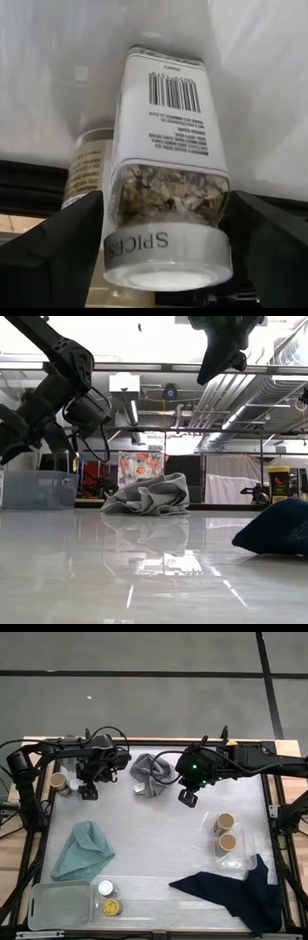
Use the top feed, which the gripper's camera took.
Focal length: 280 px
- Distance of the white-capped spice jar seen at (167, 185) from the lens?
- The depth of the white-capped spice jar seen at (167, 185) is 9cm.
